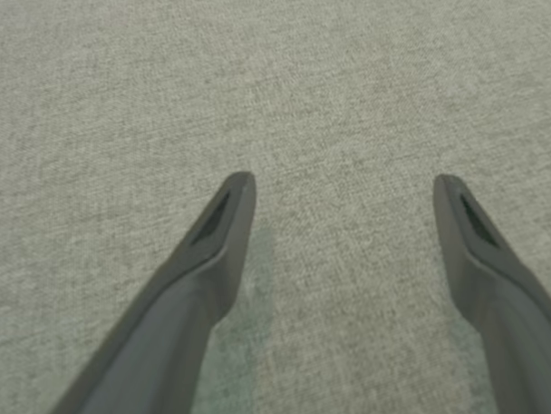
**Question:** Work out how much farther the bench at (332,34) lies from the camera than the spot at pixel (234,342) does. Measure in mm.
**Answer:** 64 millimeters.

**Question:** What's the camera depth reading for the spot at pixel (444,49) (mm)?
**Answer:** 154 millimeters.

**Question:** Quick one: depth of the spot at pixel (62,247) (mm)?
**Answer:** 122 millimeters.

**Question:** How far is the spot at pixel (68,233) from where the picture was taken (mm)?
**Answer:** 124 millimeters.

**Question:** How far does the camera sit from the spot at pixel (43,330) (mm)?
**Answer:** 110 millimeters.

